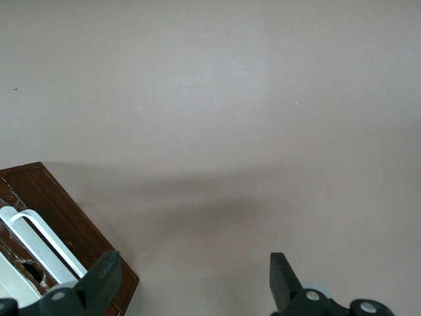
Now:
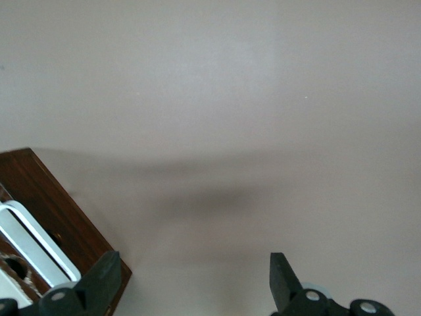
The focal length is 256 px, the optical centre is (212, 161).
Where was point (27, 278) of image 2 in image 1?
[43, 282]
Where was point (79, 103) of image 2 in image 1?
[86, 118]
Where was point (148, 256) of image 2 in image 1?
[154, 262]
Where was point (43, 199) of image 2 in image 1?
[54, 209]
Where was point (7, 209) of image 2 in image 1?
[23, 217]
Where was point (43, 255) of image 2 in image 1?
[56, 259]
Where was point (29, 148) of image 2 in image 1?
[40, 162]
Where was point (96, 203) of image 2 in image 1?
[103, 212]
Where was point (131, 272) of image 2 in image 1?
[139, 279]
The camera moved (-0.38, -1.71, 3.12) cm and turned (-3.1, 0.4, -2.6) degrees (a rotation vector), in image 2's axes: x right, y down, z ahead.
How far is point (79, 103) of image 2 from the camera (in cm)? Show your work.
Same point in image 1: (86, 118)
Lens distortion: small
Corrected for the turn = (86, 118) rotated by (3.1, -0.4, 2.6) degrees = (85, 98)
Disparity in x = 85 - 79 = 6 px, too small to triangulate
Estimated depth ~ 51.4 cm
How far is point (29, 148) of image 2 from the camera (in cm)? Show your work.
Same point in image 1: (40, 162)
Lens distortion: small
Corrected for the turn = (40, 162) rotated by (3.1, -0.4, 2.6) degrees = (37, 140)
Disparity in x = 37 - 29 = 8 px, too small to triangulate
Estimated depth ~ 53.2 cm
